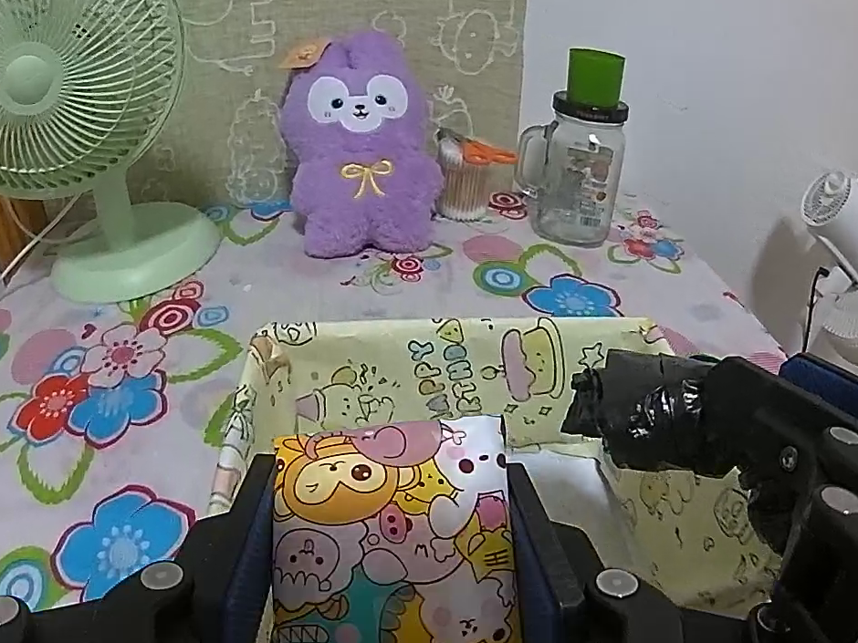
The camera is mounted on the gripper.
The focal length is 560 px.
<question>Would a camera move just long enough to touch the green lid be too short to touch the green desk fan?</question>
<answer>No</answer>
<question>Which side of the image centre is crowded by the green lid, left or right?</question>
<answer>Right</answer>
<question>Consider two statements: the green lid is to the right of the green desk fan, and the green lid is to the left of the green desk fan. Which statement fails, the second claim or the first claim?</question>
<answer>The second claim</answer>
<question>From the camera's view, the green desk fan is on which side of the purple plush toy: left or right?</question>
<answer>Left</answer>
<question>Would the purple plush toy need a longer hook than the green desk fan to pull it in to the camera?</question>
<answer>Yes</answer>
